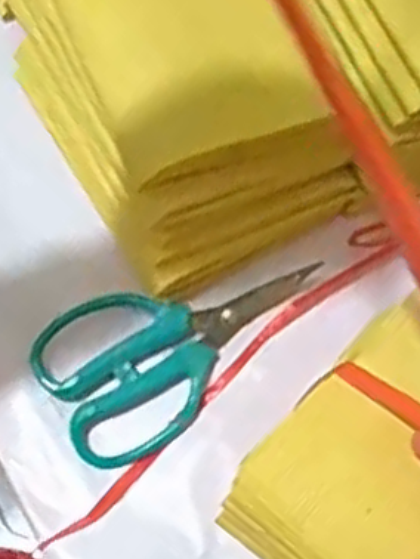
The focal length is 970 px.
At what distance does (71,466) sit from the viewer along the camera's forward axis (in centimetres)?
49.0

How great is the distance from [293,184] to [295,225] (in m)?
0.031

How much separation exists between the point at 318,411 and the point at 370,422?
0.77 inches

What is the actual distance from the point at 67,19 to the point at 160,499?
0.774 ft

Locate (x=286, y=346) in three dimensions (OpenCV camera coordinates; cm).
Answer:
(4.0, 3.6, 50.9)

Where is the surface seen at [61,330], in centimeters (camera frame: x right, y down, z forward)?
(-7.7, 2.7, 50.2)

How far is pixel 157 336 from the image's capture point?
1.645 ft

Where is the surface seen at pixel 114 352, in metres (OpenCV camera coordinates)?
(-0.049, 0.038, 0.498)

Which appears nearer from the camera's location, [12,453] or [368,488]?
[368,488]

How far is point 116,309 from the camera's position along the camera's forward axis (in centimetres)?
50.3

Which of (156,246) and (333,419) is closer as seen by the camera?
(333,419)

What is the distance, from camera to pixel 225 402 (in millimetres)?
501

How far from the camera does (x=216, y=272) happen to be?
20.06 inches

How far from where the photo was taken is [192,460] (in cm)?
49.2

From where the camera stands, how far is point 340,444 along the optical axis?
357mm

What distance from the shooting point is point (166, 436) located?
0.495 metres

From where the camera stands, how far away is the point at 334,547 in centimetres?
34.7

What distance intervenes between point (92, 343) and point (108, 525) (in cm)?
9.3

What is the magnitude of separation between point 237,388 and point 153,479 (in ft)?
0.212

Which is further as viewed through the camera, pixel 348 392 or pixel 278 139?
pixel 278 139
